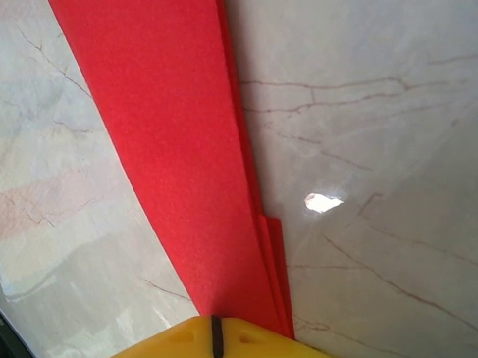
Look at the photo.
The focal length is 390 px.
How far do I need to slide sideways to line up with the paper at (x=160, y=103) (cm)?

Maybe 1.3cm to the left.

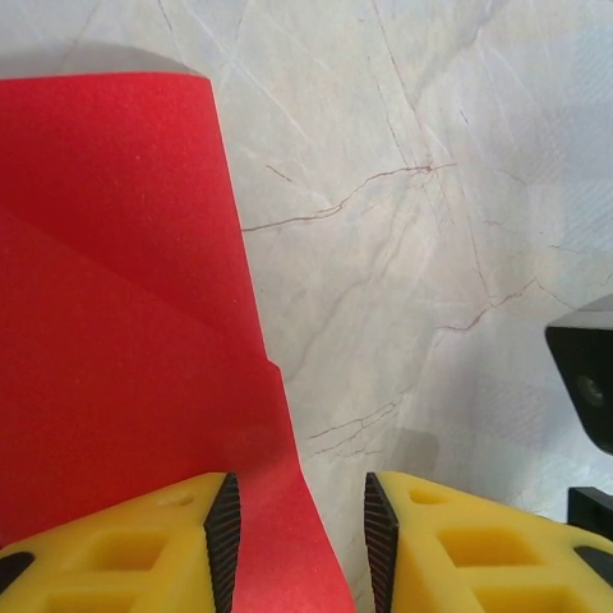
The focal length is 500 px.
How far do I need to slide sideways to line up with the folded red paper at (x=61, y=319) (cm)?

Maybe 3.4cm to the left.

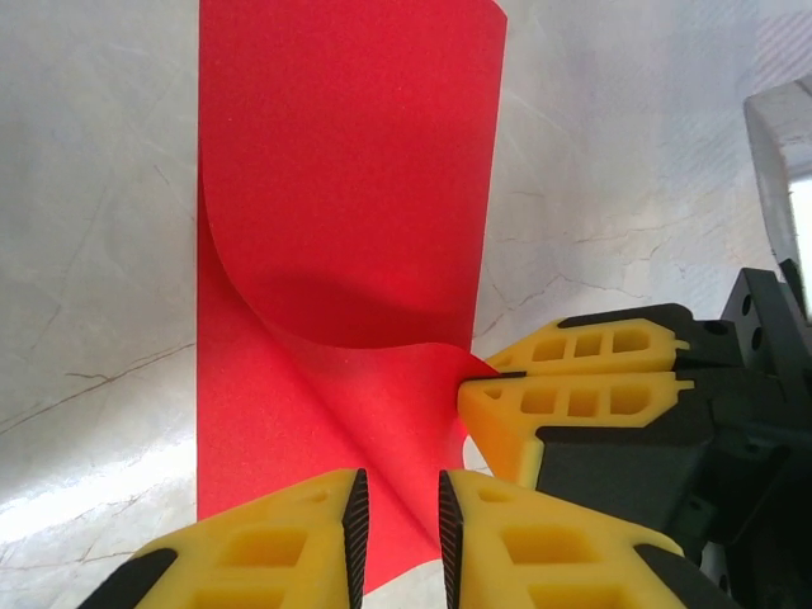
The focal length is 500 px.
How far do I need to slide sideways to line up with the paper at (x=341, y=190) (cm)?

Maybe 1.6cm to the left.

